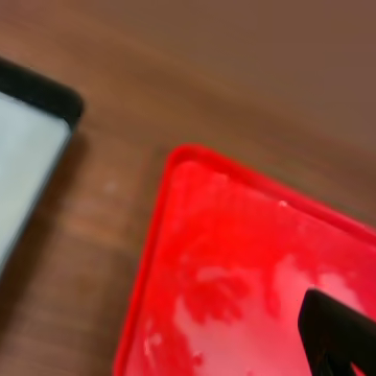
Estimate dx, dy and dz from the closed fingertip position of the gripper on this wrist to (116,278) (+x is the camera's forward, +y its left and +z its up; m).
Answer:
(0.174, 0.041, -0.039)

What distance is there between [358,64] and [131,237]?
1.474 feet

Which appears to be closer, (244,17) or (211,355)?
(211,355)

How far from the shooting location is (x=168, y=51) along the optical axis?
0.55m

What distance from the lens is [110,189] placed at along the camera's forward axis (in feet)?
1.05

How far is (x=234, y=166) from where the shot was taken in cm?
41.3

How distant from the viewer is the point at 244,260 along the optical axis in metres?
0.35

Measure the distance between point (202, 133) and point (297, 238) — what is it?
17.0 centimetres

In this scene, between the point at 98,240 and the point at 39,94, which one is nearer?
the point at 98,240

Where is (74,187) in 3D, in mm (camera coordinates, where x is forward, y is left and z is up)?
(301, 105, 1)

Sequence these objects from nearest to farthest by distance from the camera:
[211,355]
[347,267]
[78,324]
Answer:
1. [78,324]
2. [211,355]
3. [347,267]

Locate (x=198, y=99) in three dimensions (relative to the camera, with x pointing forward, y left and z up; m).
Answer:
(0.500, -0.012, 0.128)

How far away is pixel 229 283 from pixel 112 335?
0.404 ft

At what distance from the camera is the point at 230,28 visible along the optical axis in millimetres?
517

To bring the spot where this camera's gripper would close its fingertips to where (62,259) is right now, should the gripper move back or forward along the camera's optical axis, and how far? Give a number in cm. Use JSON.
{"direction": "forward", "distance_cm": 16.1}

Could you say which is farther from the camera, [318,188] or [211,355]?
[318,188]

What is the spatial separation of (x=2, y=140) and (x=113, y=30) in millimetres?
308

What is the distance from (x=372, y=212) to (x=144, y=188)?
35.3 cm

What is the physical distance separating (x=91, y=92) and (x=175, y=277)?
243 mm

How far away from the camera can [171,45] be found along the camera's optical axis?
0.54 meters

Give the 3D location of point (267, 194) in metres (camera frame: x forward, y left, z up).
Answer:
(0.427, -0.093, -0.007)

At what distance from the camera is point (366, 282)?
0.42 metres

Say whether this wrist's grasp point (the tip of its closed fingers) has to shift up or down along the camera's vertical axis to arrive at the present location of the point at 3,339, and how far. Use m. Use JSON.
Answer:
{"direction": "down", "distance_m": 0.064}

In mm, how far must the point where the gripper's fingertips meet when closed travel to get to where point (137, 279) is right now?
180

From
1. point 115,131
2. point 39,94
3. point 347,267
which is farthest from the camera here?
point 347,267

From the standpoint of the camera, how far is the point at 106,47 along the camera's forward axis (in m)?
0.47

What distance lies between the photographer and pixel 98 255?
0.27 meters
